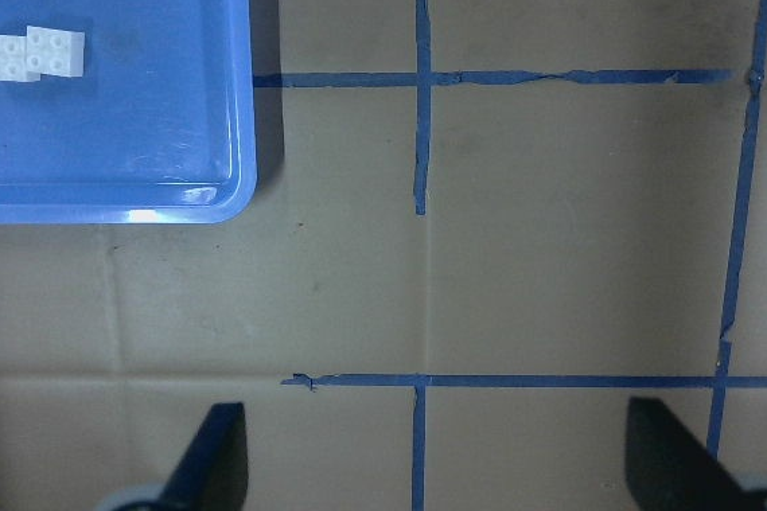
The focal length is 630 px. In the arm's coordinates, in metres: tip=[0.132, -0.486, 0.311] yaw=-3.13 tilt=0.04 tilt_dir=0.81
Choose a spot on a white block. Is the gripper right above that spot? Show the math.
White block: pixel (55, 50)
Going straight down, the gripper lands at: (416, 204)
Offset right in the picture: about -0.251 m
Offset up in the picture: about 0.120 m
Picture right, in the arm's axes = (cos(yaw), sin(yaw)) = (cos(-3.13), sin(-3.13)) = (-1.000, -0.012)
Picture up, in the arm's axes = (-sin(yaw), cos(yaw)) = (0.012, -1.000)
Move = offset right * picture right + offset up * picture up = -0.251 * (-1.000, -0.012) + 0.120 * (0.012, -1.000) = (0.252, -0.117) m
Target = tip + move = (0.132, -0.486) + (0.252, -0.117) = (0.384, -0.603) m
Length of the move = sqrt(0.252^2 + (-0.117)^2) = 0.278 m
Lined up (within 0.02 m)? 0.278 >= 0.02, so no
